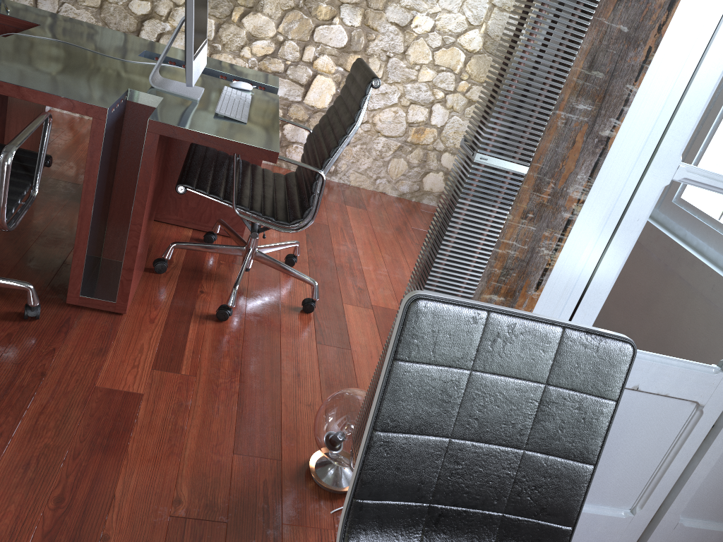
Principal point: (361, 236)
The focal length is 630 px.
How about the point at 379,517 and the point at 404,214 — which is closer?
the point at 379,517

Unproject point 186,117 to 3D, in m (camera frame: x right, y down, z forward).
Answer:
(-0.59, -0.40, 2.09)

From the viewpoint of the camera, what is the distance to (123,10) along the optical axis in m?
3.74

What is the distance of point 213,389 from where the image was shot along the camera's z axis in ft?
6.66

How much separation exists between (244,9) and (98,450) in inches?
114

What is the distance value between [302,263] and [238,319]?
664mm

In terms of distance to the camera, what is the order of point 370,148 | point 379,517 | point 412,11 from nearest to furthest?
1. point 379,517
2. point 412,11
3. point 370,148

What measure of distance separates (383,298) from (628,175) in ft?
5.91

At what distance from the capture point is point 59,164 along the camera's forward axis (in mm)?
3236

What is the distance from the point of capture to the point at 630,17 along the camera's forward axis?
114 centimetres

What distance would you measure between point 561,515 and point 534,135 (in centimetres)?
70

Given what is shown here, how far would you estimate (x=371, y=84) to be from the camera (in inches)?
87.6

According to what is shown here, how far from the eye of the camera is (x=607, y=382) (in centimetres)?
107

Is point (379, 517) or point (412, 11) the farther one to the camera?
point (412, 11)

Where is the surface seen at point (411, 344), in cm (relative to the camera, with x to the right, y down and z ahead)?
(8, 17, 99)

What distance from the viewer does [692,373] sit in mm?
1534

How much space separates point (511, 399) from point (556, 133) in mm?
518

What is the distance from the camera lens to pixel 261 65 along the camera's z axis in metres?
3.97

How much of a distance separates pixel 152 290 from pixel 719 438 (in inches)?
77.0

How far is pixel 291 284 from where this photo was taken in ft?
9.28

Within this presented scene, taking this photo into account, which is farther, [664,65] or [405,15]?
[405,15]

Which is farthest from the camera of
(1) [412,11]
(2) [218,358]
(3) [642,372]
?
(1) [412,11]

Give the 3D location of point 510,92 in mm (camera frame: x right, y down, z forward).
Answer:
(278, -268, 1170)
